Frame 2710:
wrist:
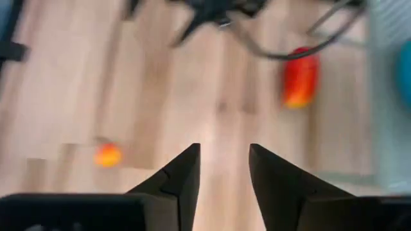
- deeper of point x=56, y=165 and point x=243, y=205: point x=243, y=205
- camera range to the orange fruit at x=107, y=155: 302 mm
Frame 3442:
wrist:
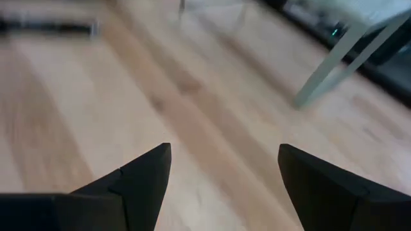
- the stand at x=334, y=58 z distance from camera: 247 mm
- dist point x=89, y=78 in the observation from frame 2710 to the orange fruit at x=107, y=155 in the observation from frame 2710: 122 mm
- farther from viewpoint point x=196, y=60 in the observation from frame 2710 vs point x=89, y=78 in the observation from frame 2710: point x=196, y=60 in the observation from frame 2710
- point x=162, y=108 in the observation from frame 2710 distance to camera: 340 mm
